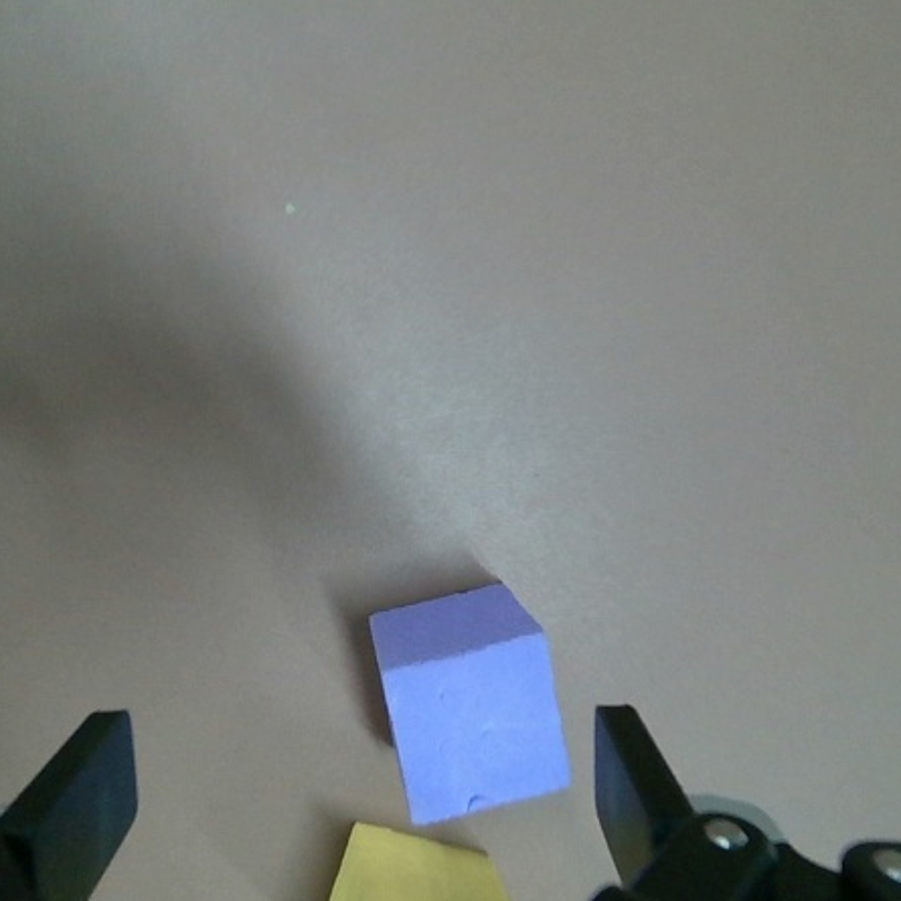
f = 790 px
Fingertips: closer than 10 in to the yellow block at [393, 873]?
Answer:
Yep
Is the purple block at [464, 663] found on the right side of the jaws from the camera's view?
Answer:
Yep
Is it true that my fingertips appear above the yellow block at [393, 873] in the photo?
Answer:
Yep.
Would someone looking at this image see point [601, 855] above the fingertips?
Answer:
Nope.
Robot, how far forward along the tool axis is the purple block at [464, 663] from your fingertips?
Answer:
It's 3.8 in.
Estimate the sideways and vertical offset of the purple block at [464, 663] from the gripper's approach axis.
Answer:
It's 1.1 in right and 1.2 in down in the gripper's frame.
